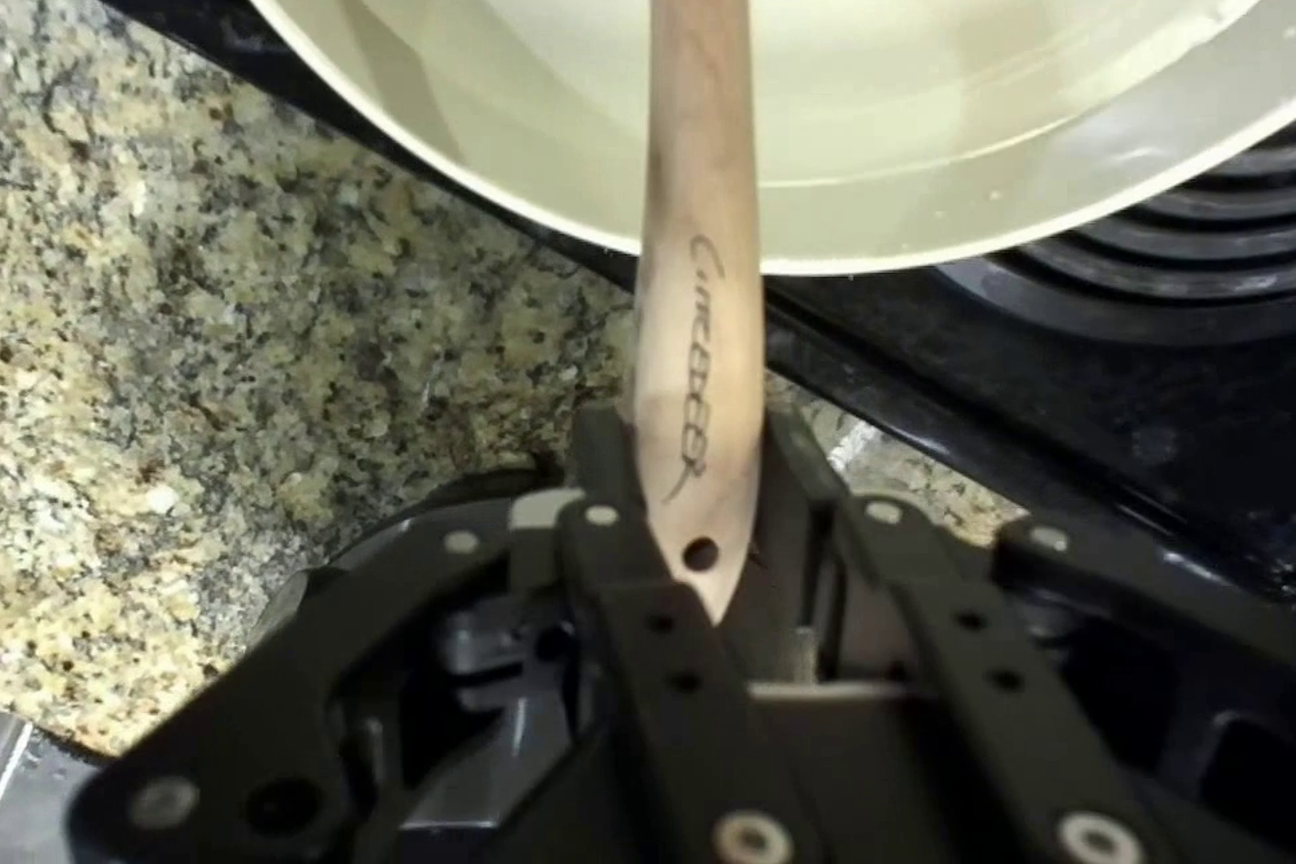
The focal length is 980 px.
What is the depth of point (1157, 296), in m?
0.284
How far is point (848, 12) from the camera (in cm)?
24.2
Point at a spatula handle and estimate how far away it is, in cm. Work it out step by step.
Pixel: (702, 304)
Opposite edges: (639, 262), (760, 262)
Span in pixels = 760 − 639 = 121 px
True span ≈ 2.0 cm
Depth = focal length × true span / span in pixels = 980 × 2.0 / 121 = 16.2 cm
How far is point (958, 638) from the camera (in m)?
0.095
